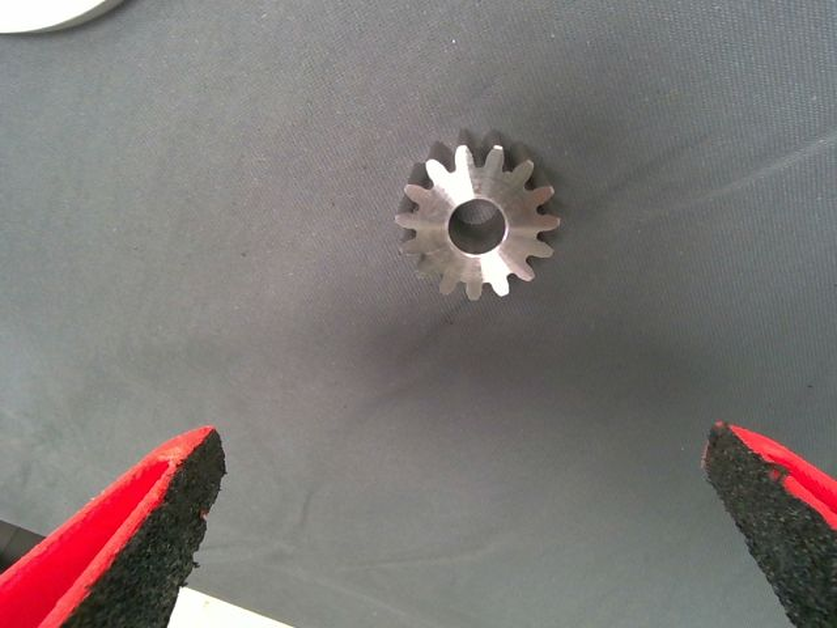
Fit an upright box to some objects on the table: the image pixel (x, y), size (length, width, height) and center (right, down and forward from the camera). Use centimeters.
silver metal gear: [475, 226], [3.8, 3.7, 2.5], [1.6, -2.8, 14.0] cm

